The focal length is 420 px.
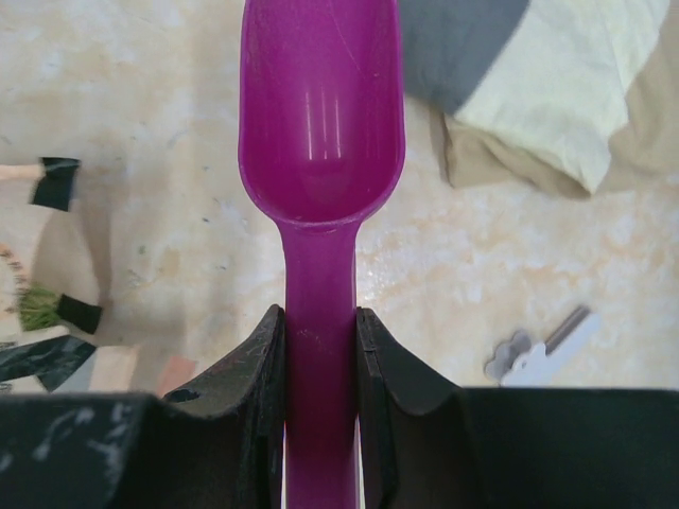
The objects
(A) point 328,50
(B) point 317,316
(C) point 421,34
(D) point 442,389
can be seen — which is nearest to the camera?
(D) point 442,389

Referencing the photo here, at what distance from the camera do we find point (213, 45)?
0.28 m

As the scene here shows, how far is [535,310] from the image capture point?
32.4 centimetres

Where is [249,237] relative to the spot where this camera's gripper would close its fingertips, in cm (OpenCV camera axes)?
(-5.8, -3.5, 13.9)

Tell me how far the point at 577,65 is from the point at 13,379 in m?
0.39

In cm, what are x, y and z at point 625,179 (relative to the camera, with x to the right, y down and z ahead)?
(21.3, -5.8, 30.6)

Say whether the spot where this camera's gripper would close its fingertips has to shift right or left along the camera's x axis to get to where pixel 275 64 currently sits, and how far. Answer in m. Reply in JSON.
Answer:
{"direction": "left", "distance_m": 0.019}

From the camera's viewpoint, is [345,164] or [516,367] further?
[516,367]

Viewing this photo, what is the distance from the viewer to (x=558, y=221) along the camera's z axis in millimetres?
327

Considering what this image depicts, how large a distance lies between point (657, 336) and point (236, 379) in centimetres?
39.0

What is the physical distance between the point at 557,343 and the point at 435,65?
223mm

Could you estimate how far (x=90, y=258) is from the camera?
0.27 meters

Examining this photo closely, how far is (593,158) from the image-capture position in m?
0.28

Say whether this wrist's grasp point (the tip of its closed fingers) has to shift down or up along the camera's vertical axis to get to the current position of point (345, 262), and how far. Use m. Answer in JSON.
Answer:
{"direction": "up", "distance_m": 0.019}

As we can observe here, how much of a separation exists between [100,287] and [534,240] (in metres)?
0.32

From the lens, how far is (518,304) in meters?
0.32

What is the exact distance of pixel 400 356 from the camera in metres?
0.10

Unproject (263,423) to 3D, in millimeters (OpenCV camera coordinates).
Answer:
(-14, 30, 75)

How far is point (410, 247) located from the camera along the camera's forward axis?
0.31m

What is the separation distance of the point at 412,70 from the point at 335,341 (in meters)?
0.21

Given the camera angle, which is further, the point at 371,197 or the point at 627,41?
the point at 627,41

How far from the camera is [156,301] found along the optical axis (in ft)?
0.91

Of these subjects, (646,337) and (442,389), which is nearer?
(442,389)

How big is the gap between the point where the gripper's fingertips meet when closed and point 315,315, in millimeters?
24

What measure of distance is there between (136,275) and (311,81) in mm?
193

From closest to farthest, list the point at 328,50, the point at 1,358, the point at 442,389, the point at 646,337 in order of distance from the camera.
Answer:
the point at 442,389 < the point at 328,50 < the point at 1,358 < the point at 646,337

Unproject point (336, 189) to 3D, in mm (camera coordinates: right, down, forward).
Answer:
(-1, -24, 146)
